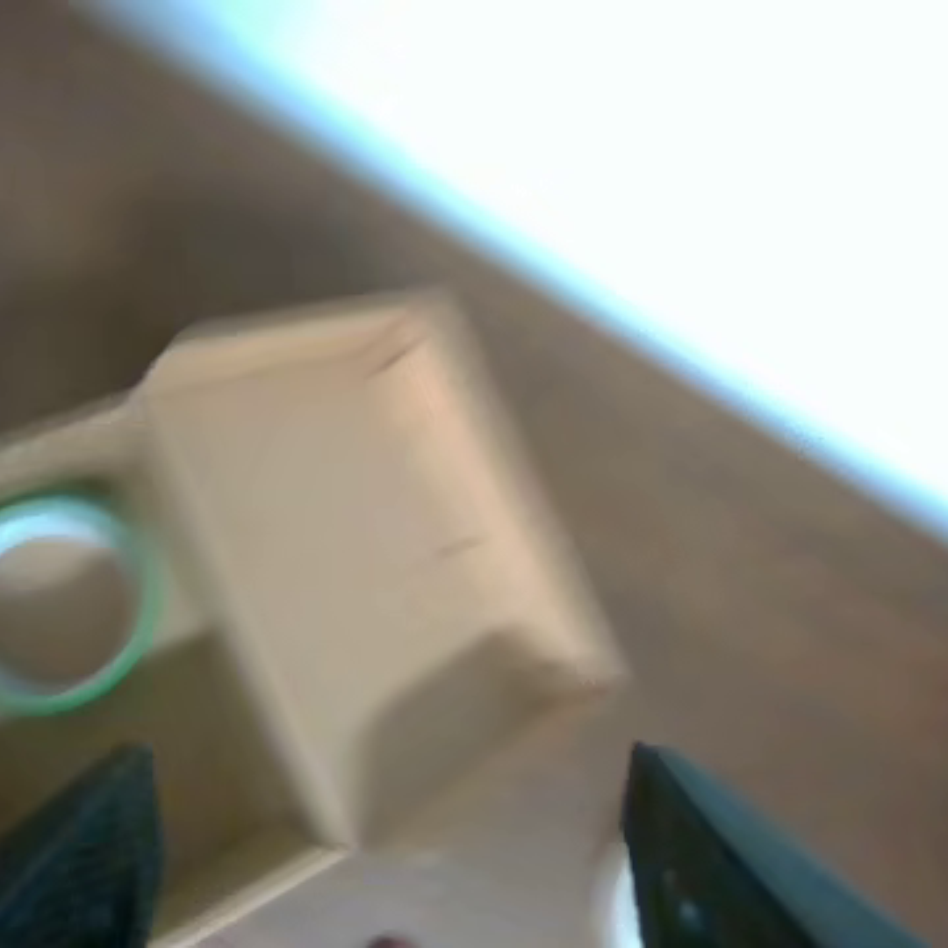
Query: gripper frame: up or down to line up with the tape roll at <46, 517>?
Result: It's down.
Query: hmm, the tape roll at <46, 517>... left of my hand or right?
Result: Confirmed: left.
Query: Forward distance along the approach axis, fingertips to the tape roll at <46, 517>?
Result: Approx. 0.281 m.
